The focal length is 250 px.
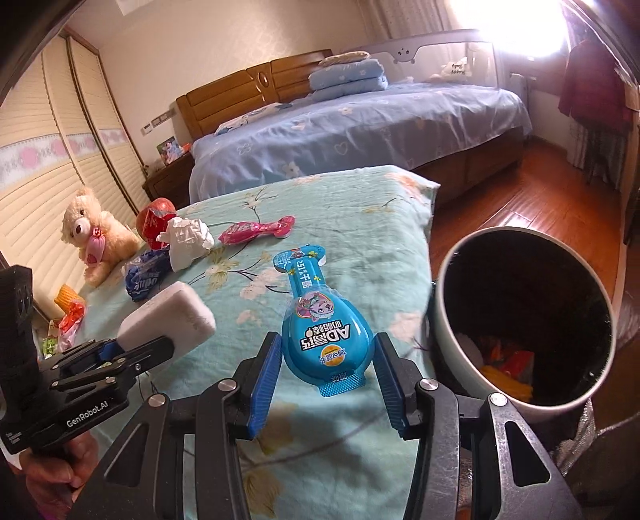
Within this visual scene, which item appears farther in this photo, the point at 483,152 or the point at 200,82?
the point at 200,82

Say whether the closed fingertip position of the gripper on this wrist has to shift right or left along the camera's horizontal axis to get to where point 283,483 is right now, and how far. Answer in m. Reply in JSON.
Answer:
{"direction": "left", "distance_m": 0.025}

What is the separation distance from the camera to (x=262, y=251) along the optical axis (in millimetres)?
269

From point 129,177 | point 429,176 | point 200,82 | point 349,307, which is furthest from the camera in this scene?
point 200,82

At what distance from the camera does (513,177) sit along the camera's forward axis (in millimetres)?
1076

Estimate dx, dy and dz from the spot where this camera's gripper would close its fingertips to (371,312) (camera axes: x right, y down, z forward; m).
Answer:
(0.032, -0.010, 0.041)

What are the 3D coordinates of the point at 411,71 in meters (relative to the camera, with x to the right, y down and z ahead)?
(0.751, -1.774, 1.505)

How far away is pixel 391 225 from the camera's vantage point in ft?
0.773

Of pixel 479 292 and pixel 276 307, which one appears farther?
pixel 479 292

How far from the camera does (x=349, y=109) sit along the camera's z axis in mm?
596

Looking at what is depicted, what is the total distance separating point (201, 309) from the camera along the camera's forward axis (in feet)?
0.542

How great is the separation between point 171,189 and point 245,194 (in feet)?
6.389

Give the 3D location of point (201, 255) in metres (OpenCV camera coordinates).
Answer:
(-0.164, -0.027, 0.299)

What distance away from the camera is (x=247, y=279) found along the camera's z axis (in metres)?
0.241

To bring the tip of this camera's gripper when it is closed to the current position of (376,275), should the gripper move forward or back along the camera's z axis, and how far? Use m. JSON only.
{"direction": "forward", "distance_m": 0.067}

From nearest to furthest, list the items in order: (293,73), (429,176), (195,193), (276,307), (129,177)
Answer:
(276,307), (195,193), (429,176), (129,177), (293,73)

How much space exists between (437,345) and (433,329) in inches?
0.51

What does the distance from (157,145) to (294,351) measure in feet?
8.243

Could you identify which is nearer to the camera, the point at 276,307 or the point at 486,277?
the point at 276,307

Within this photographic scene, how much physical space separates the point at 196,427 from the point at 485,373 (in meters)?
0.254

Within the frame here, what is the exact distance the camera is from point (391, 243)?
8.60 inches

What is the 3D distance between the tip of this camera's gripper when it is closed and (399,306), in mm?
69

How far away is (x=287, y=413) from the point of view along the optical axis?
0.135 metres

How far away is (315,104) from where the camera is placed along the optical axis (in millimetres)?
1354

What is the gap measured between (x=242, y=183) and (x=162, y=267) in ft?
0.970

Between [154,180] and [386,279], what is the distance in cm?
232.0

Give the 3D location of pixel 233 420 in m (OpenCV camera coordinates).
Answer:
(-0.028, 0.044, 0.062)
